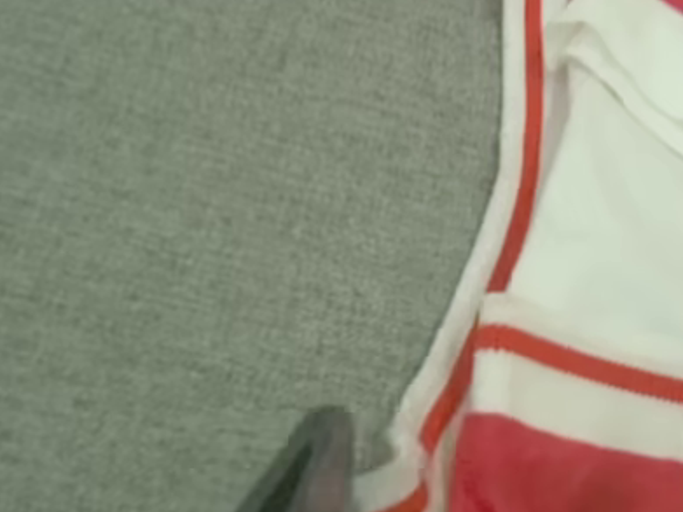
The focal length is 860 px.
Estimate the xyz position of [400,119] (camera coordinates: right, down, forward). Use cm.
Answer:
(1.2, -2.5, 16.6)

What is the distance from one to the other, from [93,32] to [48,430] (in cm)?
7.5

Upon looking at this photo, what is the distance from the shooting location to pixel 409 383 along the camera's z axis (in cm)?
13.7

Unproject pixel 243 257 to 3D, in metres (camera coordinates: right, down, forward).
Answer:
(-0.015, 0.001, 0.146)

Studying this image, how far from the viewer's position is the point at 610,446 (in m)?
0.12

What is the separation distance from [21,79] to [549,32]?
0.316 feet

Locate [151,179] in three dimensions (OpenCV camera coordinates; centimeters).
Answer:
(-3.0, -1.2, 15.2)

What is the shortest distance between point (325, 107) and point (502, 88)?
3.6 centimetres

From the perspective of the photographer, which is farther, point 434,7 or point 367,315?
point 434,7

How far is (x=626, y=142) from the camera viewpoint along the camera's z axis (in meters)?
0.16

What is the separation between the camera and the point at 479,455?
12.2 centimetres

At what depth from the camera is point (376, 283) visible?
0.15 m

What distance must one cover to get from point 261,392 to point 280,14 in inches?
3.13

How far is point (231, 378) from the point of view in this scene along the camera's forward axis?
0.13 m

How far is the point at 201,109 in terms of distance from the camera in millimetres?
162

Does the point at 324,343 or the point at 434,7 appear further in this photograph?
the point at 434,7

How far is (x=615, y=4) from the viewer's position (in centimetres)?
17.8

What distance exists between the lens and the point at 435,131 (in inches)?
6.54

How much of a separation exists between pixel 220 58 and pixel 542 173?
0.203 feet

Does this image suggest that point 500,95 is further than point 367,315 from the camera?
Yes
